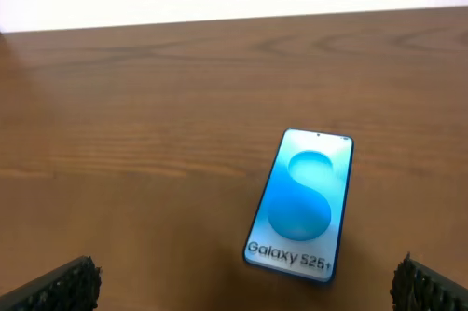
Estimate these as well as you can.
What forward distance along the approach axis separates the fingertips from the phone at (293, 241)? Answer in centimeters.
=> 13 centimeters.
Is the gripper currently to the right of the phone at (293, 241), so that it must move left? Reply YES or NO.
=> NO.
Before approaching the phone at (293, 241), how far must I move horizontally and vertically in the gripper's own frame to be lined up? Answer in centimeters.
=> 4 centimeters to the right / 9 centimeters down.
